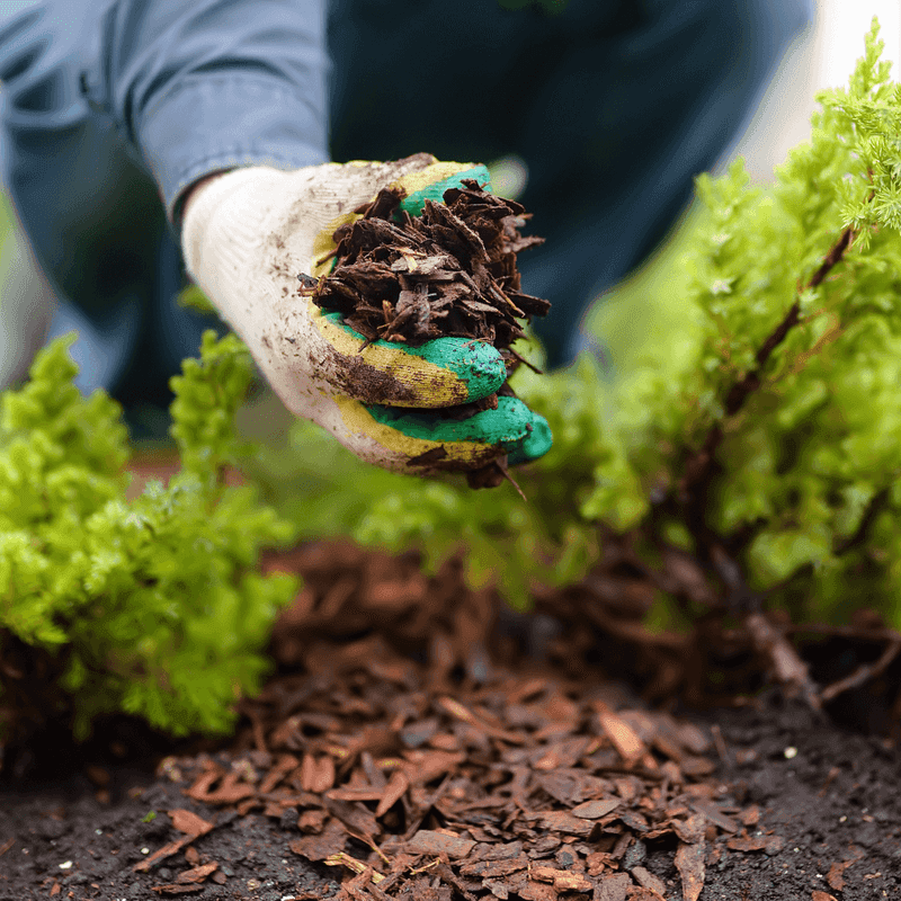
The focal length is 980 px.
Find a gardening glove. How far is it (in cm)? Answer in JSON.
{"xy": [317, 342], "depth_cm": 37.0}
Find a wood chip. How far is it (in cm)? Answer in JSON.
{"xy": [439, 844], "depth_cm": 38.6}
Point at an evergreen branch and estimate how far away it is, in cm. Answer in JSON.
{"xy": [737, 402], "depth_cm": 46.6}
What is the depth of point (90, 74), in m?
0.52
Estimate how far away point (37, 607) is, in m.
0.40
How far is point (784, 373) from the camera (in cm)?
45.3
